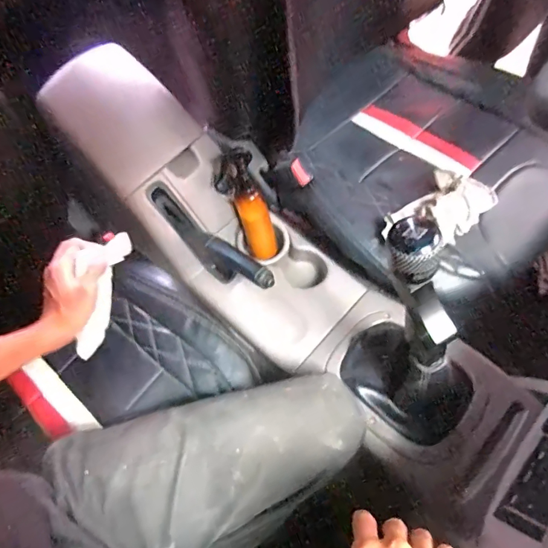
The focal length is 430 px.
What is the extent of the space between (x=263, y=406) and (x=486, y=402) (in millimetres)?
311

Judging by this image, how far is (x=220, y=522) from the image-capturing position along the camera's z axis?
0.49 meters

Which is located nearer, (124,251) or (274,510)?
(274,510)

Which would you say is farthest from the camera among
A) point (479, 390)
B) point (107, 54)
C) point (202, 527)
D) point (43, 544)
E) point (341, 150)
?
point (341, 150)

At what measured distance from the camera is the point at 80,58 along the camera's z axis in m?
0.65

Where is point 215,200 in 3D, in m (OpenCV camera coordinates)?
(-0.097, -0.123, 0.717)

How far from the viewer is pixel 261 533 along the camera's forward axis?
1.936 feet

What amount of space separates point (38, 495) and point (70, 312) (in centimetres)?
20.9

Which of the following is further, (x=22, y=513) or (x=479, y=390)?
(x=479, y=390)

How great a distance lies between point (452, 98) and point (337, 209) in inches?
13.68

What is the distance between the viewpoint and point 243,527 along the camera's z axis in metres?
0.52

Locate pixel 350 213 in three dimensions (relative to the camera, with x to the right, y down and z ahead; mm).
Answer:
(125, -99, 701)

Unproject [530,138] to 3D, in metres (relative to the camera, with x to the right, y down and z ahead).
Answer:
(0.442, -0.234, 0.736)

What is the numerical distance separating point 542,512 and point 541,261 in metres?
0.71

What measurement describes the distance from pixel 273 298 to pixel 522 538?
0.46 metres

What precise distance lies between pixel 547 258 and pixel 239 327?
69.2 cm

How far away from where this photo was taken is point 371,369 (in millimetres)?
600

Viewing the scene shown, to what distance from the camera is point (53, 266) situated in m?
0.56

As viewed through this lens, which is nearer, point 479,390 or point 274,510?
point 274,510

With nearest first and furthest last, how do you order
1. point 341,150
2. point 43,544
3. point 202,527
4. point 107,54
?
1. point 43,544
2. point 202,527
3. point 107,54
4. point 341,150

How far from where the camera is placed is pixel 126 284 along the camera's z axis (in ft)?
2.14

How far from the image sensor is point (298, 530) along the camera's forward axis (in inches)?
23.10

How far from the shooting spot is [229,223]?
2.427 feet
